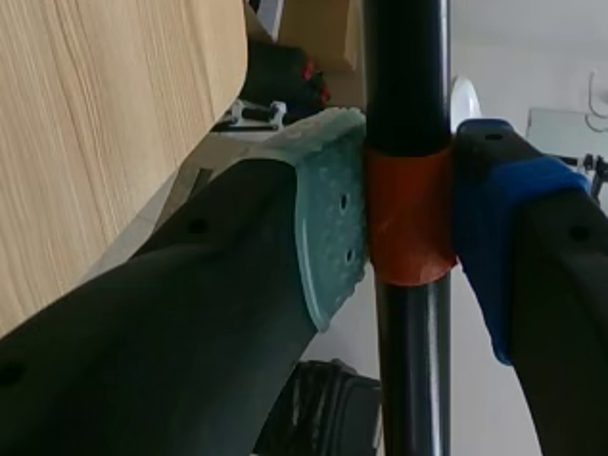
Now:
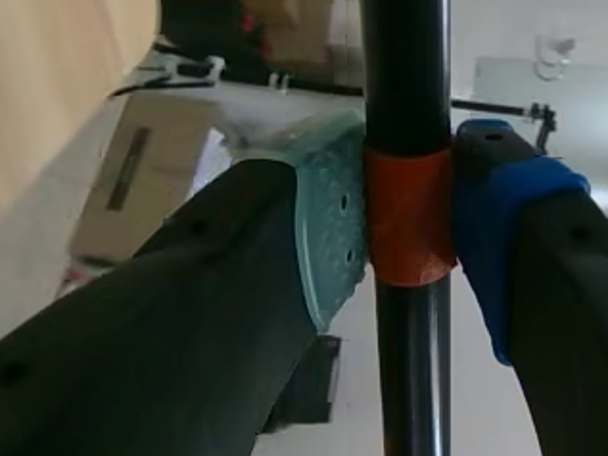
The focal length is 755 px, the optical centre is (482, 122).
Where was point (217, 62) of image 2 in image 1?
[280, 107]
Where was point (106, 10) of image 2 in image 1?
[205, 60]
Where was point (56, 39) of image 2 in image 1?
[163, 86]
